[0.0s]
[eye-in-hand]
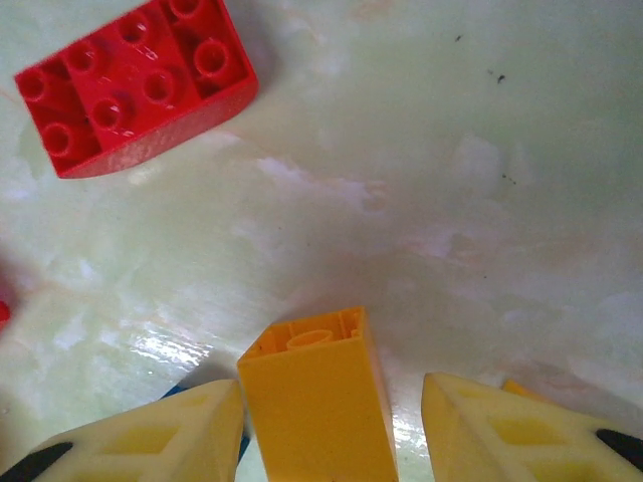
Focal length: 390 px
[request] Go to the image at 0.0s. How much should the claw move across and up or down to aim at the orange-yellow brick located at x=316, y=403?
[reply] Left by 3mm, down by 1mm.
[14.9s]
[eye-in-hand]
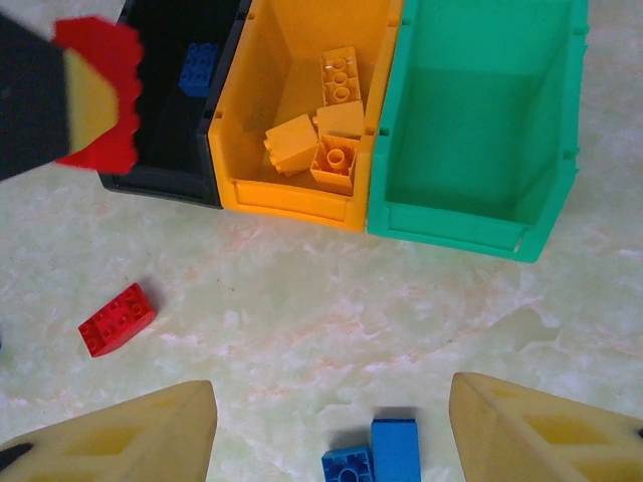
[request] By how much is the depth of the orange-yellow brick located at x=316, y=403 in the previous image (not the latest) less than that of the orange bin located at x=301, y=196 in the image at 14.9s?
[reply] 206mm.
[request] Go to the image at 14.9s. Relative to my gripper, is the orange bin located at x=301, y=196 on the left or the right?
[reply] Left.
